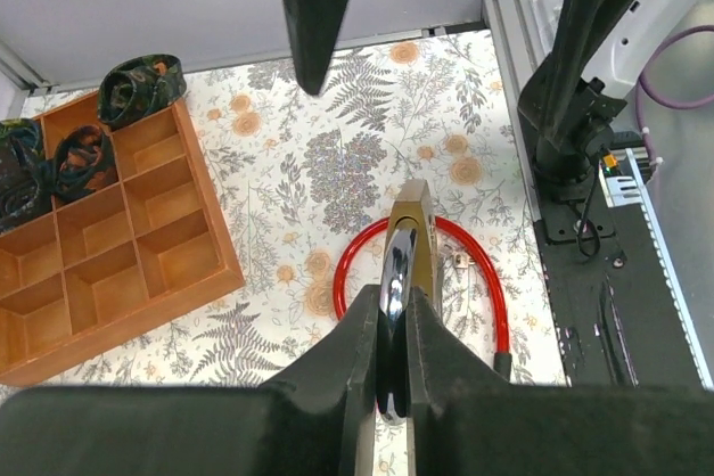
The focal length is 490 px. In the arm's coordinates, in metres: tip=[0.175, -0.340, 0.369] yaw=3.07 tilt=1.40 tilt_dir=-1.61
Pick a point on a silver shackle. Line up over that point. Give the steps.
Silver shackle: at (397, 265)
Spot straight below the gripper: (392, 292)
Offset right in the picture ~ 0.004 m
Offset up in the picture ~ 0.002 m
Picture right, in the arm's axes = (cos(yaw), sin(yaw)) = (cos(3.07), sin(3.07)) = (-0.997, 0.072)
Picture up, in the arm's axes = (-sin(yaw), cos(yaw)) = (-0.072, -0.997)
Move = offset right * picture right + offset up * picture up = 0.004 * (-0.997, 0.072) + 0.002 * (-0.072, -0.997) = (-0.004, -0.002) m
Goal = tip + move = (0.175, -0.340) + (-0.004, -0.002) = (0.171, -0.342) m
Length of the move = sqrt((-0.004)**2 + (-0.002)**2) = 0.004 m
Already lined up (within 0.02 m)? 0.004 < 0.02, so yes
